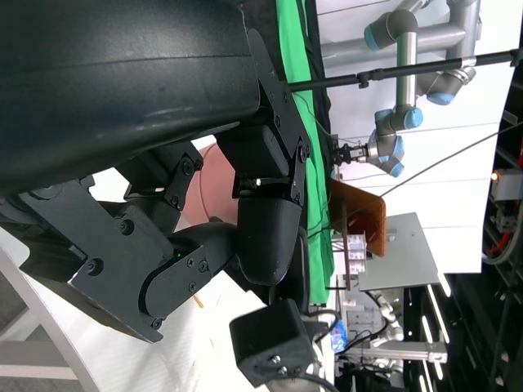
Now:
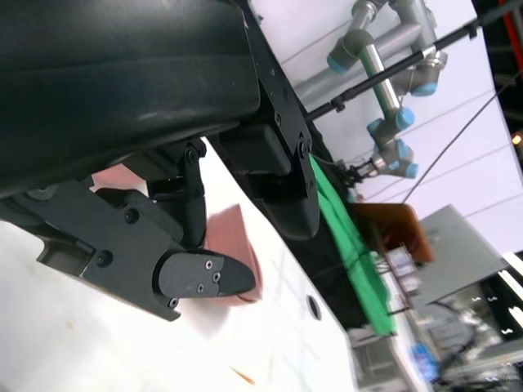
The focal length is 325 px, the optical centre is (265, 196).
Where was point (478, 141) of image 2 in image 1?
[464, 166]
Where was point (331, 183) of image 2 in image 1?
[322, 153]
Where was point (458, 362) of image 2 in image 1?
[361, 344]
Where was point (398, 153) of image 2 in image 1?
[393, 149]
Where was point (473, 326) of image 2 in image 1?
[387, 320]
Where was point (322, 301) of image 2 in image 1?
hidden
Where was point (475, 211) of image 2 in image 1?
[432, 226]
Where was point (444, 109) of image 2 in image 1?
[449, 123]
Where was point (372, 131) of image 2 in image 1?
[378, 119]
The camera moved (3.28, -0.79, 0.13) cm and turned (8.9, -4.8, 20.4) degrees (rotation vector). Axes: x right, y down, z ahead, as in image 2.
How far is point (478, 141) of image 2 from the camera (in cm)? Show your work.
Match in image 1: (464, 166)
Lens distortion: small
Corrected for the turn = (464, 166) rotated by (-8.9, 4.8, -20.4) degrees = (483, 140)
Parallax in x = 483 - 478 = 5 px, too small to triangulate
Estimated depth ~ 199.5 cm
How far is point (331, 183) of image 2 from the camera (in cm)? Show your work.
Match in image 1: (322, 153)
Lens distortion: small
Corrected for the turn = (322, 153) rotated by (-8.9, 4.8, -20.4) degrees = (339, 180)
Parallax in x = 339 - 331 = 8 px, too small to triangulate
Estimated depth ~ 126.8 cm
